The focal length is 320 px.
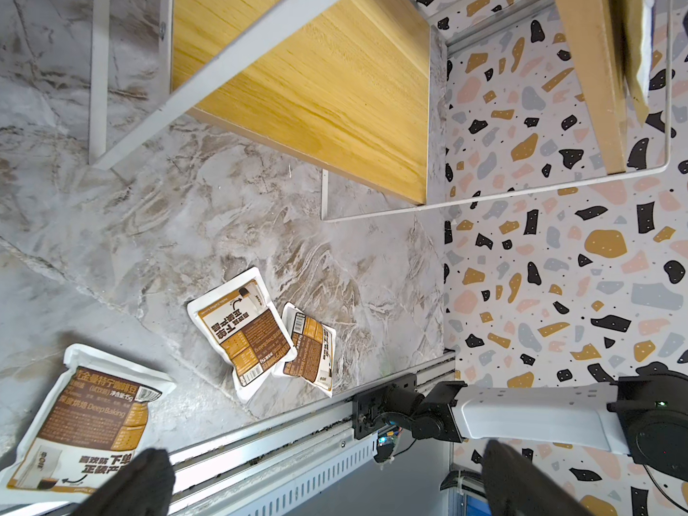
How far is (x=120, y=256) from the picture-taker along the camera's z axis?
28.9 centimetres

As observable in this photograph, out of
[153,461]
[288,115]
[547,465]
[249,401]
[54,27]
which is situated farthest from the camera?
[547,465]

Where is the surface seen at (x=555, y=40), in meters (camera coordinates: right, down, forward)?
(0.445, -0.428, 0.741)

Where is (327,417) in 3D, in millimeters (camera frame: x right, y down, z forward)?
(-26, 231, 487)

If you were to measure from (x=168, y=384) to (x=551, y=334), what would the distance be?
0.745 metres

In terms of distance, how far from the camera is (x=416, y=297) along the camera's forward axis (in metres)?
0.696

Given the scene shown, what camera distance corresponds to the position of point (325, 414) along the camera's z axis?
0.483 m

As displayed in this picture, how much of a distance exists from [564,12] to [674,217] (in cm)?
71.0

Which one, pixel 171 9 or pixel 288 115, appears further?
pixel 288 115

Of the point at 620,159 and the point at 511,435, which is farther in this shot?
the point at 511,435

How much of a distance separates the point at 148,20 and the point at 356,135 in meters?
0.231

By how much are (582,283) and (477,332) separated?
23.5cm

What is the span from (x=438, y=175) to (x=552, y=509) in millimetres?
774

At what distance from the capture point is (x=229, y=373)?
367 mm

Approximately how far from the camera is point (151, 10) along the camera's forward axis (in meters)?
0.320

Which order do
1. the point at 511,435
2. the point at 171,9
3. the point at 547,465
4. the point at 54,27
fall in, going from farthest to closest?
1. the point at 547,465
2. the point at 511,435
3. the point at 54,27
4. the point at 171,9

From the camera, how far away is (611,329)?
65.6cm

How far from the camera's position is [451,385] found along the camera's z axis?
1.766ft

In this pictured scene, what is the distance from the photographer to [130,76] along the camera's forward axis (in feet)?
0.994

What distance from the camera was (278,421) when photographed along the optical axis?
1.369 ft

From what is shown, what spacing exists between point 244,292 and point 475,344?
2.100 feet

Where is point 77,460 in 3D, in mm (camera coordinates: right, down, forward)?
(-214, 152, 240)
